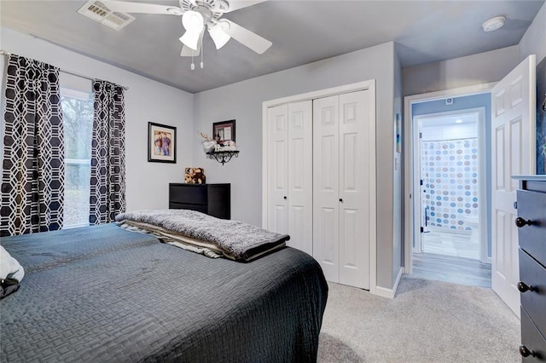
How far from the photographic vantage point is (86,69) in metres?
2.79

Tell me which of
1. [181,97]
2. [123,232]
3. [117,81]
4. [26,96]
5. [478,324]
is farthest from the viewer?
[181,97]

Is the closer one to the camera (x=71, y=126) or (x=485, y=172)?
(x=71, y=126)

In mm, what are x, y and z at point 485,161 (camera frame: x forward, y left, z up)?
(3486, -2887, 272)

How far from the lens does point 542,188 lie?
3.18 feet

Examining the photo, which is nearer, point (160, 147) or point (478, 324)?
point (478, 324)

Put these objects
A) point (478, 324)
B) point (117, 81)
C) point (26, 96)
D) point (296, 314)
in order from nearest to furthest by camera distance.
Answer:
point (296, 314)
point (478, 324)
point (26, 96)
point (117, 81)

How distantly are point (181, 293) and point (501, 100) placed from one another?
313 cm

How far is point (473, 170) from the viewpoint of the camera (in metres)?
5.29

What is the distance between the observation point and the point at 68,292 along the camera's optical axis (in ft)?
2.68

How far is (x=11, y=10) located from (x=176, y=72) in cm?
144

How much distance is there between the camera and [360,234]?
263cm

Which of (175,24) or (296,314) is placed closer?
(296,314)

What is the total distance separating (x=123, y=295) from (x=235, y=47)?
2.48 m

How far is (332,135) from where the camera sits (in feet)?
9.18

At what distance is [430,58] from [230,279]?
3180mm

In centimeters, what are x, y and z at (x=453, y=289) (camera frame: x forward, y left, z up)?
(261, -183, -110)

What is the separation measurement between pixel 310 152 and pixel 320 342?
1.85 meters

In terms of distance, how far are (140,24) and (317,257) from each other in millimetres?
2834

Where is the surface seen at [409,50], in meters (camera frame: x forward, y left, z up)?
(2.66, -1.42, 1.36)

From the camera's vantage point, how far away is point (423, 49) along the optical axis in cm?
264

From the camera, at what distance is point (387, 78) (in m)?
2.49

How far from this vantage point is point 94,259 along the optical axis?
116 centimetres
